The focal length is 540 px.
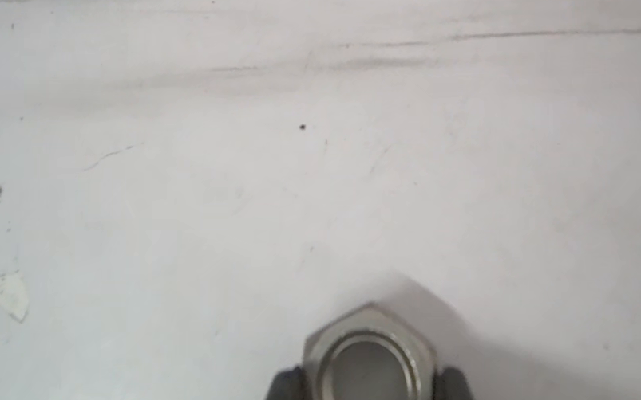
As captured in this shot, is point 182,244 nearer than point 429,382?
No

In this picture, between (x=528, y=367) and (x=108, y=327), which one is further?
(x=108, y=327)

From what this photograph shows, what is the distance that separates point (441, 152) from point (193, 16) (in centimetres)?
7.4

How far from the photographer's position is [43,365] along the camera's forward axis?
129mm

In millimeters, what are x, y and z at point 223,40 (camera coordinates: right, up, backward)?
(-24, 39, -135)

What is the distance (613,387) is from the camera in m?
0.099

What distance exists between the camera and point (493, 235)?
4.29 inches

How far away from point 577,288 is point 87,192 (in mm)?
111

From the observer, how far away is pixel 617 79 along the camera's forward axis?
0.107m

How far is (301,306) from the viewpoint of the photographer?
117 mm

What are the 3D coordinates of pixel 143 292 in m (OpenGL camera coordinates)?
(-0.038, -0.017, -0.127)

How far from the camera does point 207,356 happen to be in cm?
12.0

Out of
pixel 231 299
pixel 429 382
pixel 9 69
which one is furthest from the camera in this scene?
pixel 9 69

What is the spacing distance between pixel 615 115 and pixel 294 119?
7.0 cm

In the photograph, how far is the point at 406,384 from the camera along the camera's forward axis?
98mm

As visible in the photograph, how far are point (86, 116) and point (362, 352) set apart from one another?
0.295 feet

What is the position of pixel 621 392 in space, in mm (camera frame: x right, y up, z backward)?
(53, -31, -98)

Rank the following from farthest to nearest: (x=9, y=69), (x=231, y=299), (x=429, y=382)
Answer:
(x=9, y=69), (x=231, y=299), (x=429, y=382)

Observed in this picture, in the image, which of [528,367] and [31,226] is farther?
[31,226]

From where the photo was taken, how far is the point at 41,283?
0.439 feet

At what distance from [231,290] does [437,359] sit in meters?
0.044

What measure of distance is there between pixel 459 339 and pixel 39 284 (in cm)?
9.5

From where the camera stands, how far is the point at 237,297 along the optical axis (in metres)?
0.121
